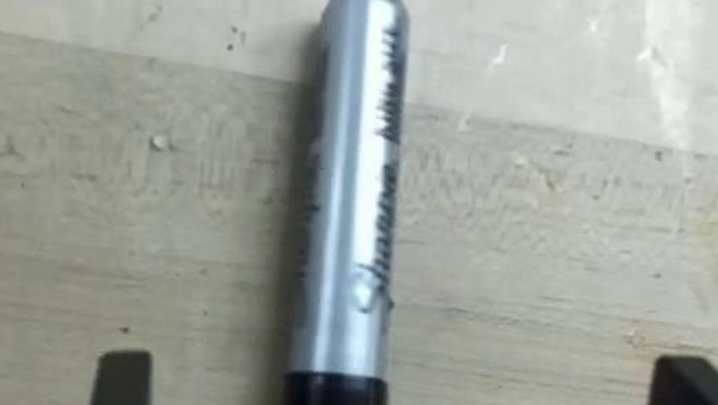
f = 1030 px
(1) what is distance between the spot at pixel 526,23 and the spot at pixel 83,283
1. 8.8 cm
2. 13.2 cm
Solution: 2
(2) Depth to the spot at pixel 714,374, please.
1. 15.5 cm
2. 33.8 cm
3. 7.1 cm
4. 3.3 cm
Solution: 1
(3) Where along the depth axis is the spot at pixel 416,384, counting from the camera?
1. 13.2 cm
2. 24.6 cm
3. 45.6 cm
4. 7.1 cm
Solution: 2
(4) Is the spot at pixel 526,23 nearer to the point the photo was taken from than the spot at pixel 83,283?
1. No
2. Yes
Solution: 1
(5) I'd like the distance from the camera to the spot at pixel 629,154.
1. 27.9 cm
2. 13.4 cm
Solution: 1
